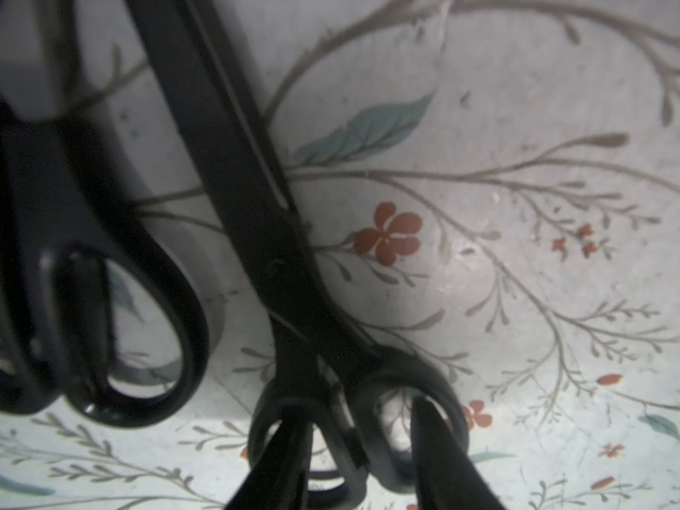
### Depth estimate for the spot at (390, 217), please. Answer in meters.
0.064 meters

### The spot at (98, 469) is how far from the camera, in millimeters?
109 millimeters

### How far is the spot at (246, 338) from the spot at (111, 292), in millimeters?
33 millimeters

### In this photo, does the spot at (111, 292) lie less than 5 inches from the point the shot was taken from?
yep

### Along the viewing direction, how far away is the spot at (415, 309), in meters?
0.075 meters

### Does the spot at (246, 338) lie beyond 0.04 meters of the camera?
yep

